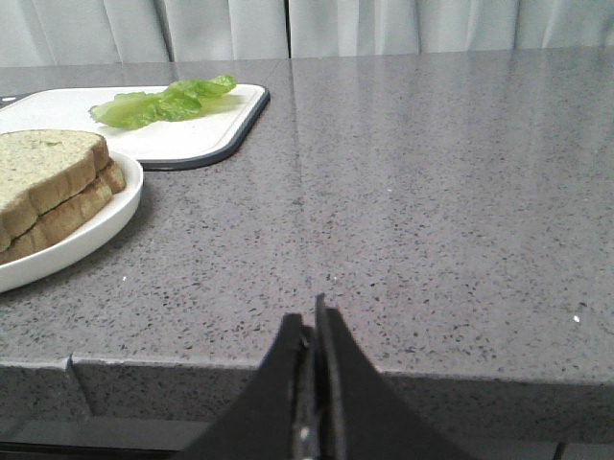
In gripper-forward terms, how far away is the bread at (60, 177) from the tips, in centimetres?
18.4 centimetres in the pointing direction.

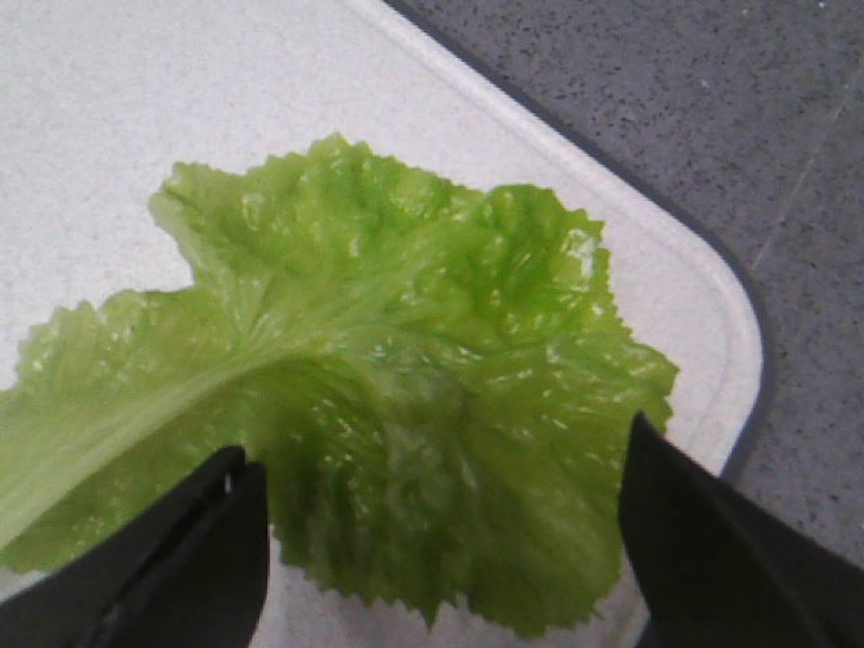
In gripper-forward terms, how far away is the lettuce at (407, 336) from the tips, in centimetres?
3.7 centimetres in the pointing direction.

